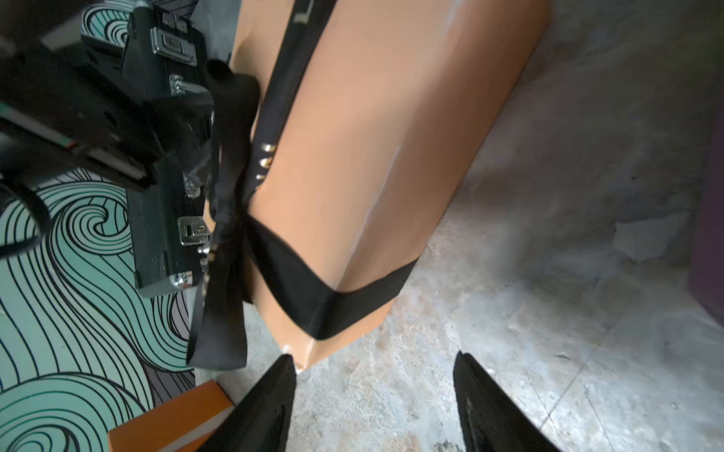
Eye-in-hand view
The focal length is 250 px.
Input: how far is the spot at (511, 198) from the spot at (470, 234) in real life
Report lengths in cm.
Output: 2.3 centimeters
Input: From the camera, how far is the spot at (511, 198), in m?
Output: 0.112 meters
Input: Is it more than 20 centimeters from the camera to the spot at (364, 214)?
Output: no
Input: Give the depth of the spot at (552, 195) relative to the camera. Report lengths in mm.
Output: 103 millimeters
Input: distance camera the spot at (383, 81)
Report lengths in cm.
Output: 8.0 centimeters
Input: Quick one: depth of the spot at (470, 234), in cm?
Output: 12.3 centimeters
